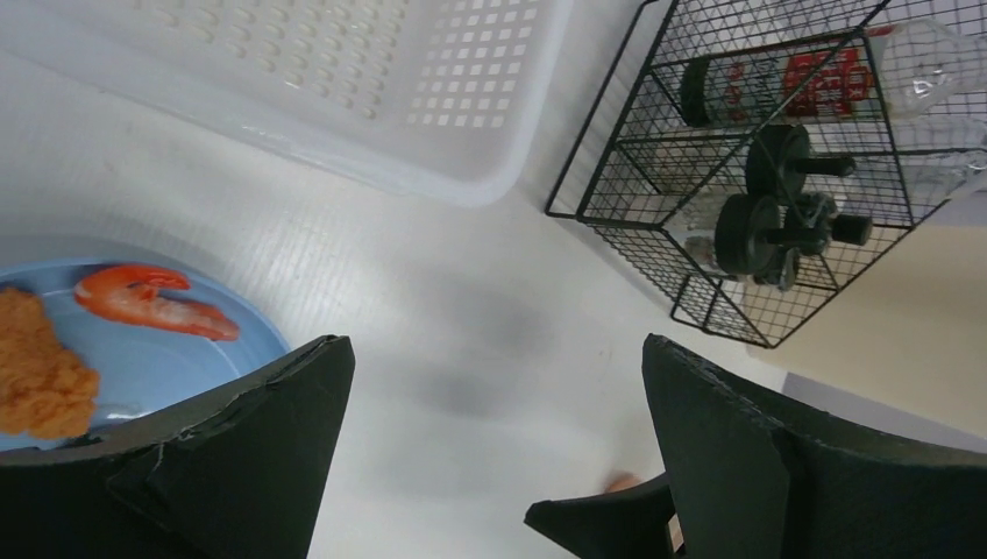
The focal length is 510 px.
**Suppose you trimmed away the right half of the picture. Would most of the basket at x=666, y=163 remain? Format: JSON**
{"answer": "no"}

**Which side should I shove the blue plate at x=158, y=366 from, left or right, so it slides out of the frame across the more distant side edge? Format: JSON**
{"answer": "left"}

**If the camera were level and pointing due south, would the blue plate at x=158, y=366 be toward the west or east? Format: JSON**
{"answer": "east"}

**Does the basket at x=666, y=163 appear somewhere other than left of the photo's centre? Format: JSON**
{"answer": "yes"}

